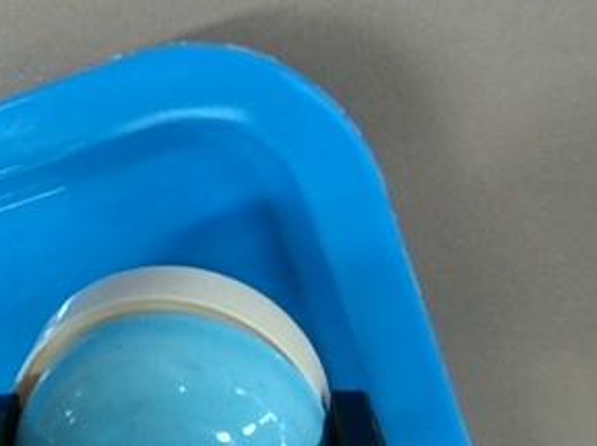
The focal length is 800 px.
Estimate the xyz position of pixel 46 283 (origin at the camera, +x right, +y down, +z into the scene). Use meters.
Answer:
(-0.060, 0.014, 0.188)

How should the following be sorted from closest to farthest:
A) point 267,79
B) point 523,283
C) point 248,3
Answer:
point 267,79
point 248,3
point 523,283

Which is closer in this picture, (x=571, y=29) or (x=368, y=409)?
(x=368, y=409)

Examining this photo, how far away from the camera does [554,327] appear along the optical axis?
194 mm

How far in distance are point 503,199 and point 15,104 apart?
10.7 centimetres

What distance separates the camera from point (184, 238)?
185 millimetres

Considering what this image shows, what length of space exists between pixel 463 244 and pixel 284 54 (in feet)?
0.196

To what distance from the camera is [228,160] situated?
179 mm

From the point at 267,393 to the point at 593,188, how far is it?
9.1cm

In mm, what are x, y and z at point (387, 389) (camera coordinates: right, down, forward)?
(17, 32, 163)

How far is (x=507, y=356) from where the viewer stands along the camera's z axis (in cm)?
19.6

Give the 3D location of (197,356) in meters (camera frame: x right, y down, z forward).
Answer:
(-0.017, 0.022, 0.138)

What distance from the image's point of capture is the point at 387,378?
162 millimetres

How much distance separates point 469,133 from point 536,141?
0.015 m

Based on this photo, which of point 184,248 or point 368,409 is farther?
point 184,248

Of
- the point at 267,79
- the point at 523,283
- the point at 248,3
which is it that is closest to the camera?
the point at 267,79

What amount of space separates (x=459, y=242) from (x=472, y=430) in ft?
0.156

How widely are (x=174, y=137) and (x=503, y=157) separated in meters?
0.073

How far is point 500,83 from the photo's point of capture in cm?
17.6

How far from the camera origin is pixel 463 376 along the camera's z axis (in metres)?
0.198

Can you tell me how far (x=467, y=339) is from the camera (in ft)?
0.639

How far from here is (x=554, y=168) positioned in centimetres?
18.2
